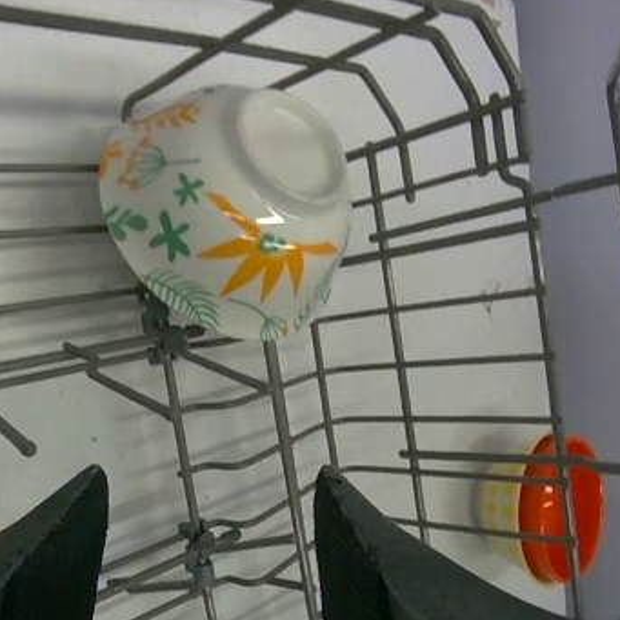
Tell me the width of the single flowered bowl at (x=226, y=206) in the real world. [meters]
I'd put it at 0.107 meters.

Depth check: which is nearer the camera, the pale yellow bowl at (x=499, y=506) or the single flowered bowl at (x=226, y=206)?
The single flowered bowl, I think.

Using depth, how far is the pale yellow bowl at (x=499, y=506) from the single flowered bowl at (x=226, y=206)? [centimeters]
37.2 centimeters or so.

